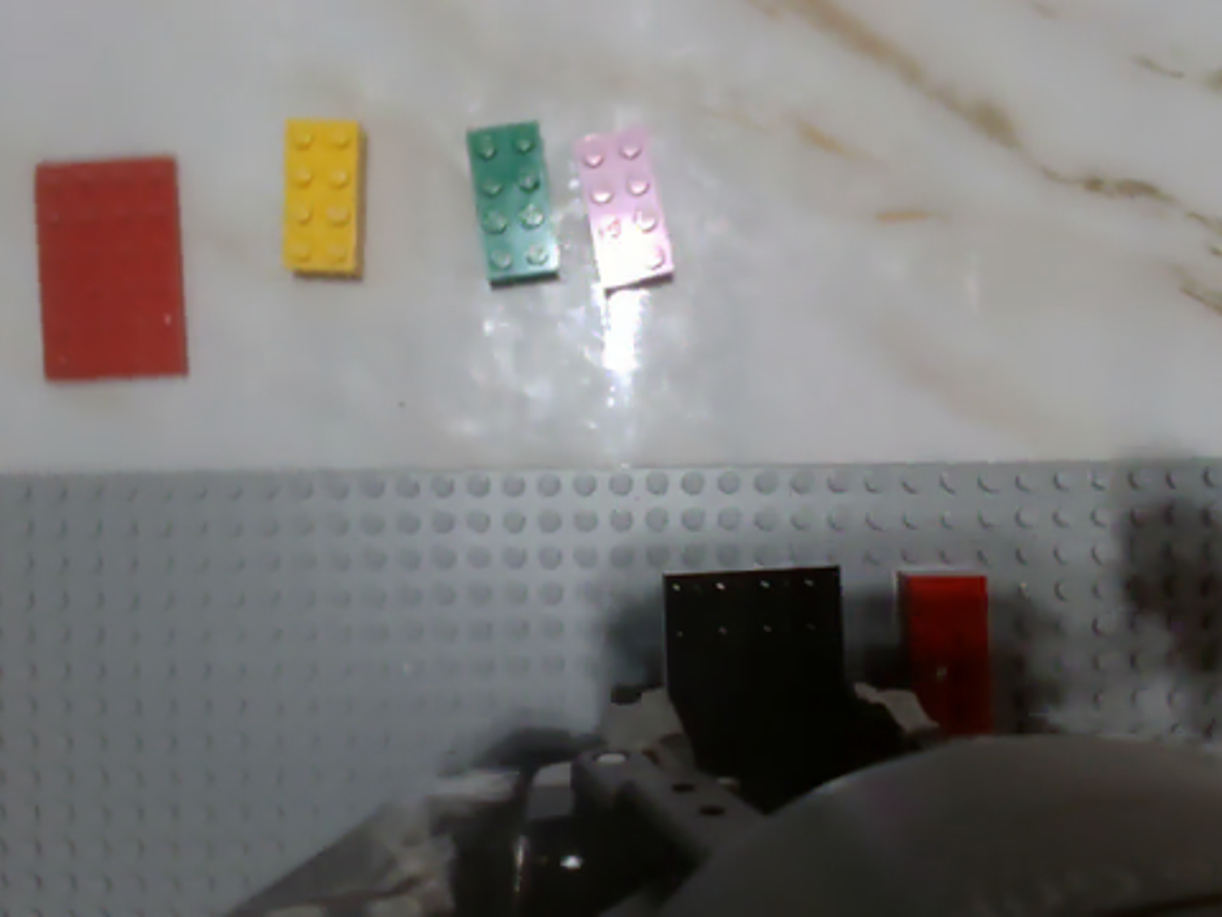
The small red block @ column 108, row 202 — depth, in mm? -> 259 mm.
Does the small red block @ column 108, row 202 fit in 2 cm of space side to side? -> Nope.
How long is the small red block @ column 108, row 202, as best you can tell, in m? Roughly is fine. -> 0.05 m.
